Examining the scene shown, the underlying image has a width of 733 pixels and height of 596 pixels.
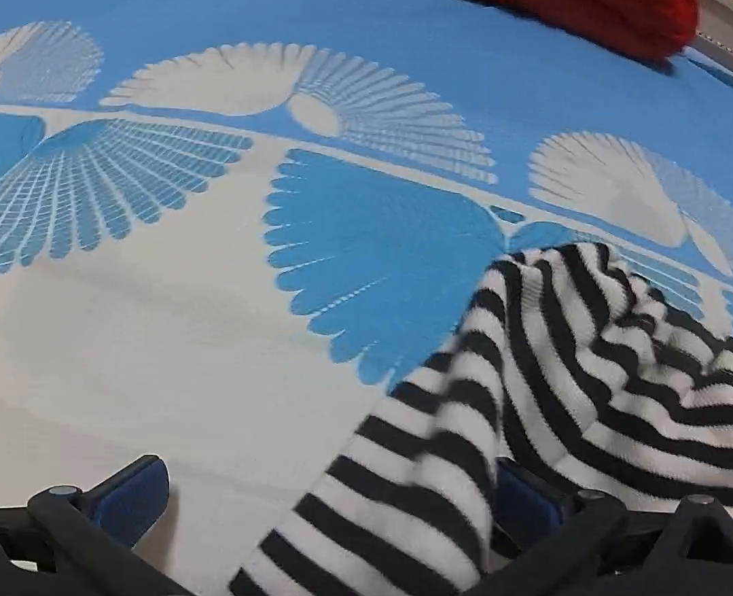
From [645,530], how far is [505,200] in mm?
244

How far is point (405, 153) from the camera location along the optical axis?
31.0 cm

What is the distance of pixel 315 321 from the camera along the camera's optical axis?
217 millimetres

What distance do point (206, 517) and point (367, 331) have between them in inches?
4.06

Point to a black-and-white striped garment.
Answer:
(580, 399)

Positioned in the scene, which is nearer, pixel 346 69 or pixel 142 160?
pixel 142 160

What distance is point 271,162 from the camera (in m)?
0.284

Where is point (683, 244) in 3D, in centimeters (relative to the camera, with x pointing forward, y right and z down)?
(31.4, 23.1, -4.3)

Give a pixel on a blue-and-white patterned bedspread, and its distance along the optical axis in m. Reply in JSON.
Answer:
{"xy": [140, 306], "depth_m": 0.207}

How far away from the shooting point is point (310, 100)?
337mm

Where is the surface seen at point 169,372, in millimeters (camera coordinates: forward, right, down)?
(190, -79, 29)

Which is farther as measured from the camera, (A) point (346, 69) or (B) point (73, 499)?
(A) point (346, 69)

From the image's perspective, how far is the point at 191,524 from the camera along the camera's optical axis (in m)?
0.155

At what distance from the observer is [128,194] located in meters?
0.252

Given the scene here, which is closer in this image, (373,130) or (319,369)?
(319,369)

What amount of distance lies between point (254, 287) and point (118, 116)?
184mm

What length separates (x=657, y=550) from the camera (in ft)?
0.217

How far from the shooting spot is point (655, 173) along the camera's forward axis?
372mm

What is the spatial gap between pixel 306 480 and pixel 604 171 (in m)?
0.318
